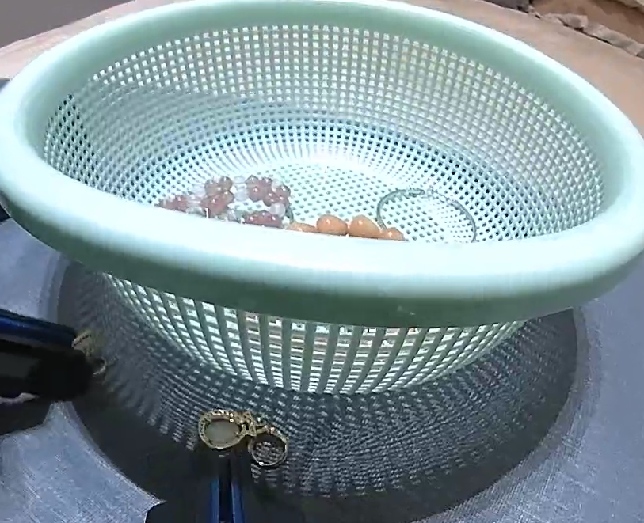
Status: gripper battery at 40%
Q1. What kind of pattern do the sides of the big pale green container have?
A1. A grid of small holes

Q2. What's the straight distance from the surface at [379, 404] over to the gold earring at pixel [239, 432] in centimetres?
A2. 4.2

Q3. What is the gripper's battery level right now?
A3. The gripper's battery is at 40%.

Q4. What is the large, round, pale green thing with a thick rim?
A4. It is a plastic basket, like a colander.

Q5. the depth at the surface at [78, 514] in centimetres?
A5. 10.3

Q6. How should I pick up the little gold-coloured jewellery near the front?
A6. Gently, without squeezing or bending it

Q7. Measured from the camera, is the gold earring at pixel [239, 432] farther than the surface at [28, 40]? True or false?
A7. False

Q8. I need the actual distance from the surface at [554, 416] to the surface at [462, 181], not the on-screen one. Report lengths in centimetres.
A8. 11.6

